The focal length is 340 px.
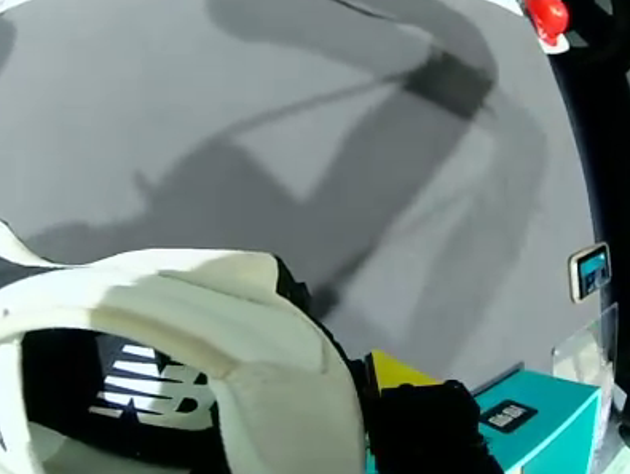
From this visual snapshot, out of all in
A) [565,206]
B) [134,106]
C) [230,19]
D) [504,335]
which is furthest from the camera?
[565,206]

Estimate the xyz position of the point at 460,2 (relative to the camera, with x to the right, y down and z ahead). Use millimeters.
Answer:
(231, -399, 431)

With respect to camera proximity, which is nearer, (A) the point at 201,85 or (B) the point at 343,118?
(A) the point at 201,85

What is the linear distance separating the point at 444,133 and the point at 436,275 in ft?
0.580

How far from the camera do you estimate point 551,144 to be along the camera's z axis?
456 mm

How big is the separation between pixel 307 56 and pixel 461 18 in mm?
297

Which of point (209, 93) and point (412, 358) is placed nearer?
point (209, 93)

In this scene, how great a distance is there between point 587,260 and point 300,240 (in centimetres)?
50.5

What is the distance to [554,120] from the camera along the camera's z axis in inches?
18.46

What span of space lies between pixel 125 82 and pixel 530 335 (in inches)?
23.98

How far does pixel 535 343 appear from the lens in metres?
0.409

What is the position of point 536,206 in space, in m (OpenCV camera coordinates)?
(0.332, -0.045, 0.429)

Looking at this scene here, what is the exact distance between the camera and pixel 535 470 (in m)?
0.358

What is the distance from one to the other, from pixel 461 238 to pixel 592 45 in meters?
2.261

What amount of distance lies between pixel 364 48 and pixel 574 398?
493 mm

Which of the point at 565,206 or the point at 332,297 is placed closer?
the point at 332,297

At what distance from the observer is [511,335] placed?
0.394 metres

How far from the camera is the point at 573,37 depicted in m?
1.498

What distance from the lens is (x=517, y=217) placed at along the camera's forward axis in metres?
0.413

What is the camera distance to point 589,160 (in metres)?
1.678

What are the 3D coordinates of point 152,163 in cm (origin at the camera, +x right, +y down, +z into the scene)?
(-15.6, -6.8, 29.0)

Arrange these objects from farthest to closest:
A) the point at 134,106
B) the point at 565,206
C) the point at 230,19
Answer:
the point at 565,206
the point at 230,19
the point at 134,106

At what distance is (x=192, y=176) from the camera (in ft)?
0.986
